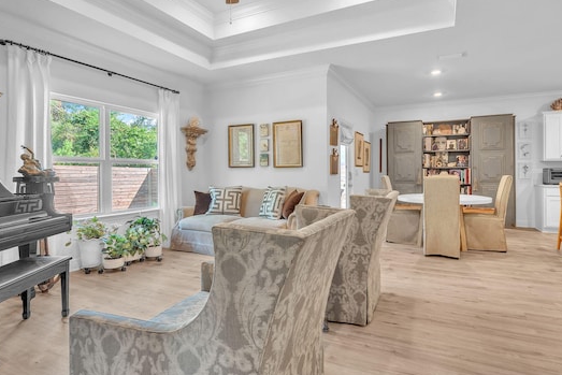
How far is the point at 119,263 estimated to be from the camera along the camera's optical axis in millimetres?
3765

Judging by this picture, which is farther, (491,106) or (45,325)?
(491,106)

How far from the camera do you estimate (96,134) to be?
4.12 meters

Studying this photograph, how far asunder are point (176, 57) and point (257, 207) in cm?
234

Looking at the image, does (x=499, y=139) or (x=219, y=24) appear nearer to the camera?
(x=219, y=24)

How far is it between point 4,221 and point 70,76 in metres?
2.22

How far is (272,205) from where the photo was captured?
4435mm

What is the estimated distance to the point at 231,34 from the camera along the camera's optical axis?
4.07m

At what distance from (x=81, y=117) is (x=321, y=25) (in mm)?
3113

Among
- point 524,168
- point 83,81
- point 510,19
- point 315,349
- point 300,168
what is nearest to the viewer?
point 315,349

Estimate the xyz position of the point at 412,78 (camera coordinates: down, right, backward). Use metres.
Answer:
(-1.83, 2.21, -5.11)

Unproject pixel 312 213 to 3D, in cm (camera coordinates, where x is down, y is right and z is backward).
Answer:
(15, 19, -190)

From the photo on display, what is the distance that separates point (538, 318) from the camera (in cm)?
232

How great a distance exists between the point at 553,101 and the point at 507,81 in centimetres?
144

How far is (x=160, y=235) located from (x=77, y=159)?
4.40ft

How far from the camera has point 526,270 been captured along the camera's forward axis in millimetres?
3448

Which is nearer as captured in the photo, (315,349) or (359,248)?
(315,349)

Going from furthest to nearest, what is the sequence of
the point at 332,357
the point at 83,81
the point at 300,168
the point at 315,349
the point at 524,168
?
the point at 524,168 > the point at 300,168 > the point at 83,81 > the point at 332,357 > the point at 315,349

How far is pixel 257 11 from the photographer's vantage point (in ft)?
12.5

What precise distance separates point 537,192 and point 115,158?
7.26 m

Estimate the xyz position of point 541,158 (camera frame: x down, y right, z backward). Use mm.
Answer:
(-566, 5060, -5809)

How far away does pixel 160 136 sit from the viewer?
4743mm

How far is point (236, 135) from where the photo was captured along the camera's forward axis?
5.36m
